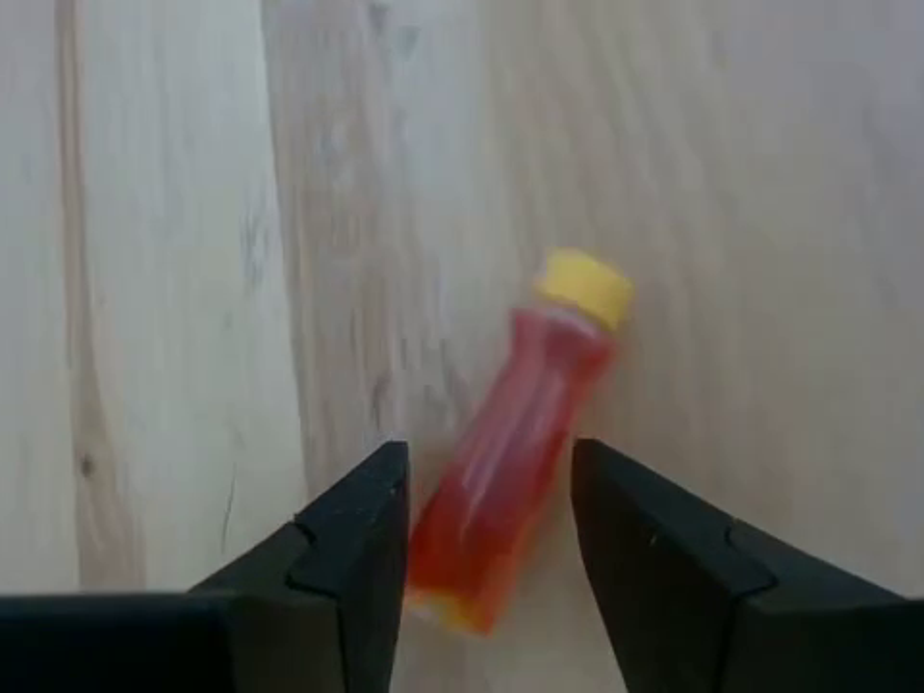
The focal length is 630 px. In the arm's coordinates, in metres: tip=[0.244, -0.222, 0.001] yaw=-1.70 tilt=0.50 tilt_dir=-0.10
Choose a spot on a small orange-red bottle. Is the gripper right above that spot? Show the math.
Small orange-red bottle: pixel (524, 416)
Spot straight below the gripper: (486, 461)
Gap right in the image ≈ 0.007 m
Gap up in the image ≈ 0.007 m
Image right, in the arm's axes = (cos(yaw), sin(yaw)) = (cos(-1.70), sin(-1.70)) = (-0.129, -0.992)
Image up, in the arm's axes = (-sin(yaw), cos(yaw)) = (0.992, -0.129)
Move = gap right * image right + gap up * image up = 0.007 * (-0.129, -0.992) + 0.007 * (0.992, -0.129) = (0.006, -0.008) m
Goal = tip + move = (0.244, -0.222) + (0.006, -0.008) = (0.250, -0.230) m
Length of the move = sqrt(0.006^2 + (-0.008)^2) = 0.010 m
Lined up (within 0.02 m)? 0.010 < 0.02, so yes
